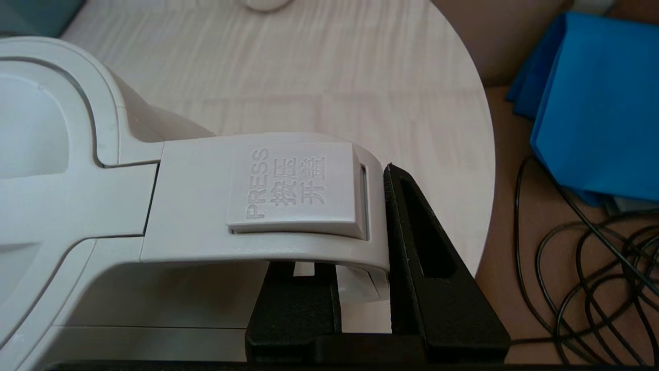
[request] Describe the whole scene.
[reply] A black gripper is positioned around the end of a white plastic handle on an appliance, which has a raised button marked with English and Chinese text. The appliance is on a pale, round-edged tabletop with a light wood grain. To the right, beyond the table's edge, a bright blue item and a tangle of thin black cable can be seen against a brown surface.
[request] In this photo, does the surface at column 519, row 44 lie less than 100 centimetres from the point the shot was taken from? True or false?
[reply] true
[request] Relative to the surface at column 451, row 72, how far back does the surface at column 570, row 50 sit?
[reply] 14.1 centimetres
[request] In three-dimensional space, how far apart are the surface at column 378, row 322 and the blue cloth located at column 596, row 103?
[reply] 45.4 centimetres
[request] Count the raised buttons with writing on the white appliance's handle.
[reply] There is one raised button with writing on it.
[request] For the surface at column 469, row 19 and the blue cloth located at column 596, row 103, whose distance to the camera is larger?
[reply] the surface at column 469, row 19
